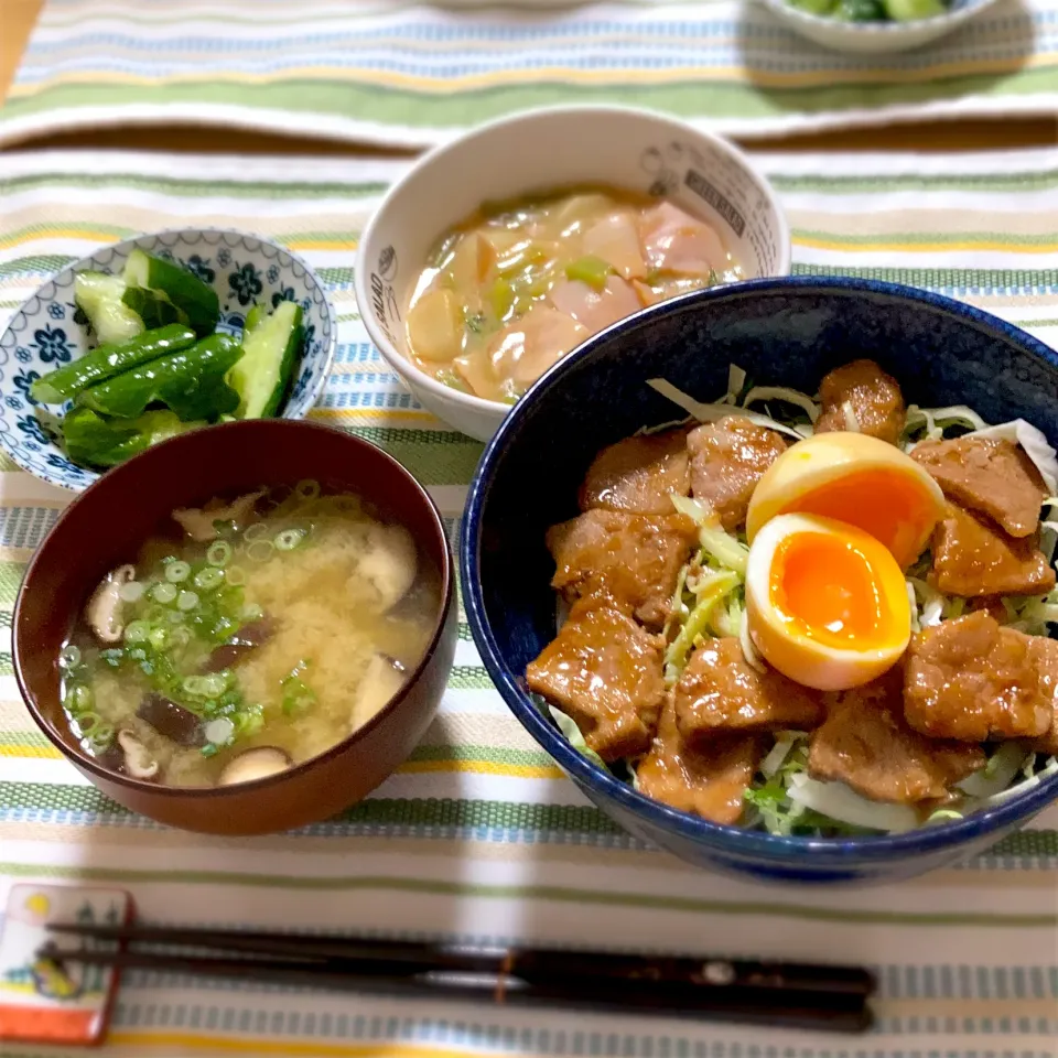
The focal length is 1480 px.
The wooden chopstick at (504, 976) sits 0.38 meters from the camera.
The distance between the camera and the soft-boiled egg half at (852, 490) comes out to 0.38 meters.
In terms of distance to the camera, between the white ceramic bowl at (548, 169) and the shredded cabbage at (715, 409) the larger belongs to the white ceramic bowl.
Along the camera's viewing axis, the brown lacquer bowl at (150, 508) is 0.42 meters out.
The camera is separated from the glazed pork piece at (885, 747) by 0.37 meters.
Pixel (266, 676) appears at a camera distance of 0.41 meters.
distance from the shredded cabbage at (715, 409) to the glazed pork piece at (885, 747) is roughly 0.11 meters
